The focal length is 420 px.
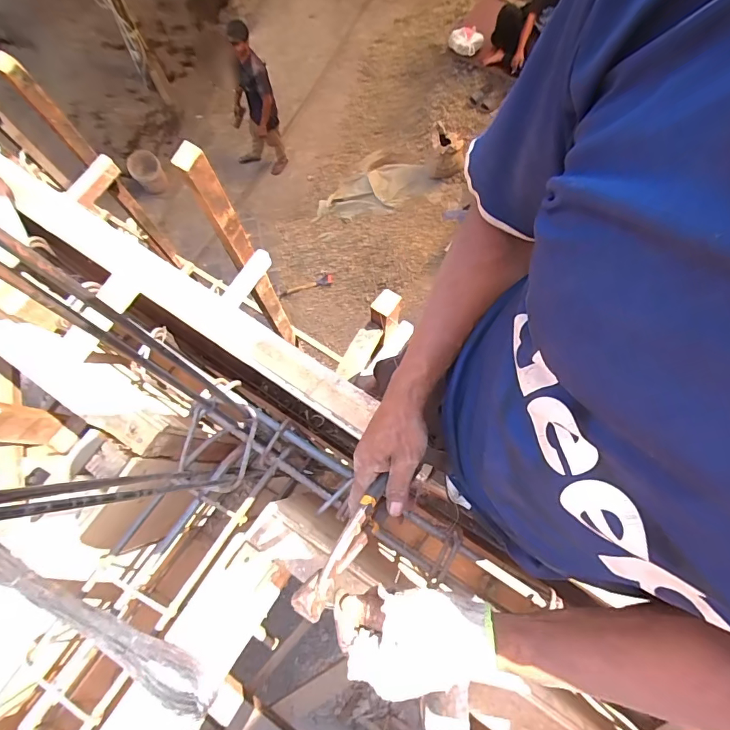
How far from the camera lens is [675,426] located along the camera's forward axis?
17.9cm

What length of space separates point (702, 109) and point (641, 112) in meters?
0.03

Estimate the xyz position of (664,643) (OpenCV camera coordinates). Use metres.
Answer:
(0.214, 0.200, 0.300)

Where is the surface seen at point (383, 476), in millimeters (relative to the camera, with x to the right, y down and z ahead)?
(19, 114, 426)

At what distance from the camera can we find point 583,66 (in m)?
0.20

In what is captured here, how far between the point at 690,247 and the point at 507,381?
0.18 metres

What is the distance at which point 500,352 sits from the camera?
0.34 m

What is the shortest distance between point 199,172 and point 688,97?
1.05 m

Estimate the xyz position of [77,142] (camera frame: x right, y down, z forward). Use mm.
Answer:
(-984, -762, 1431)

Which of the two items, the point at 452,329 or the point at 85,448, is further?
the point at 85,448

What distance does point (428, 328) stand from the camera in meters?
0.42

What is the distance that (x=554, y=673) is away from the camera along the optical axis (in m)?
0.31

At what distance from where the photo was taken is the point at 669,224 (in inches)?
6.06

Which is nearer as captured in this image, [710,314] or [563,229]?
[710,314]

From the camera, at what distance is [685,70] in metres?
0.16

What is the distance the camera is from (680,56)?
0.16 metres

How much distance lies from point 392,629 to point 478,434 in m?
0.17

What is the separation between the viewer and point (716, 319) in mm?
150

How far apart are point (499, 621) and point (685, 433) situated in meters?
0.25

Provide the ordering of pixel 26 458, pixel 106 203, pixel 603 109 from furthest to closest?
pixel 106 203 → pixel 26 458 → pixel 603 109

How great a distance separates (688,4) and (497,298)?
10.58 inches

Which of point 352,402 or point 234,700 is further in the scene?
point 234,700

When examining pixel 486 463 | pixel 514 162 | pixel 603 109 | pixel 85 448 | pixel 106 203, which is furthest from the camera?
pixel 106 203
